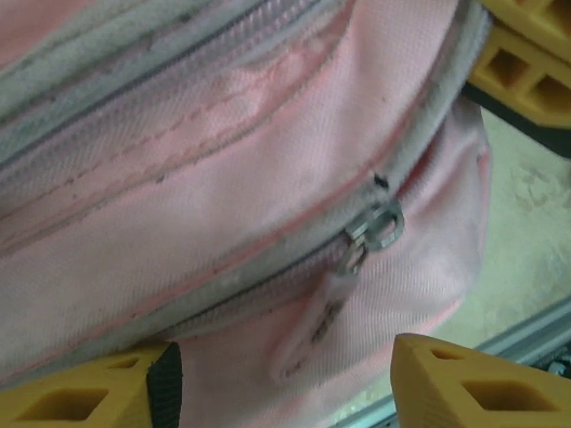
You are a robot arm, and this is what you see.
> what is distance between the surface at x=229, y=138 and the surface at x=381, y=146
31 millimetres
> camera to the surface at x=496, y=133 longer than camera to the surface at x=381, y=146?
Yep
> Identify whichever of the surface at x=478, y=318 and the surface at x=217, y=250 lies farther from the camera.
The surface at x=478, y=318
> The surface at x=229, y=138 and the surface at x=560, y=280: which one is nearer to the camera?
The surface at x=229, y=138
